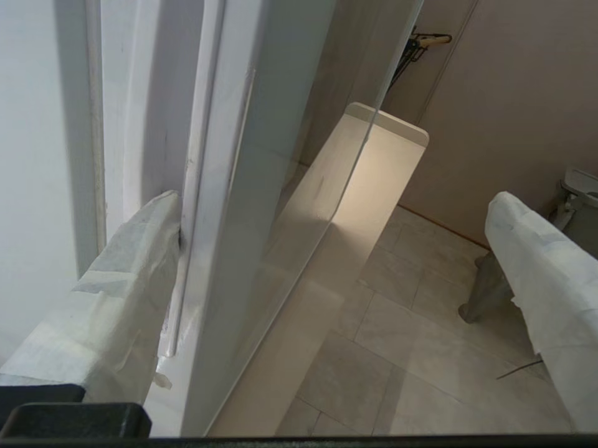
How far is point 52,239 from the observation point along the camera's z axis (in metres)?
0.142

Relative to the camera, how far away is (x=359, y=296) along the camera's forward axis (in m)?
1.729

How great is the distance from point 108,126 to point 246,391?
0.285 metres

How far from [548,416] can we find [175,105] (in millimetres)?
2045

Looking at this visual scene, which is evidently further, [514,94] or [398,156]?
[514,94]

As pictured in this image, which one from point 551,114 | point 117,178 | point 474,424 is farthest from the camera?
point 551,114

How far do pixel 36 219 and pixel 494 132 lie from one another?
213.3cm

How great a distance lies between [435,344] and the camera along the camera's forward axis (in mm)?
1702

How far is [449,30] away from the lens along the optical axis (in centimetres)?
182.5

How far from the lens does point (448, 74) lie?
1913mm

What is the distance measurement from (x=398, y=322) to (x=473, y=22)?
134.7 centimetres

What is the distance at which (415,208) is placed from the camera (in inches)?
91.45

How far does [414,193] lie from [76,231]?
226.3cm

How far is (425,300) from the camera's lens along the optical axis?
73.82 inches

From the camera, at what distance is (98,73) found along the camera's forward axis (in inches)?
4.21

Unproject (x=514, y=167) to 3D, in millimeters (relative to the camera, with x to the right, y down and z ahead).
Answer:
(1063, -283, 1992)

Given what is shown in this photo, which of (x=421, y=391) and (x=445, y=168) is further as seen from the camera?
(x=445, y=168)

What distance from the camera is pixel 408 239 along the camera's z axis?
2.162m

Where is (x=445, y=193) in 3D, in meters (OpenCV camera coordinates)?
(0.797, -0.169, 2.214)

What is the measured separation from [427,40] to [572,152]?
0.860 meters

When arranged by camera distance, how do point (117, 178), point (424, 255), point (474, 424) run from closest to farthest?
1. point (117, 178)
2. point (474, 424)
3. point (424, 255)

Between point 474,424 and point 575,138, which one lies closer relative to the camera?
point 474,424

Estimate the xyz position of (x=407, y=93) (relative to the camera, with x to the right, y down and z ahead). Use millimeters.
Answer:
(538, -653, 2028)
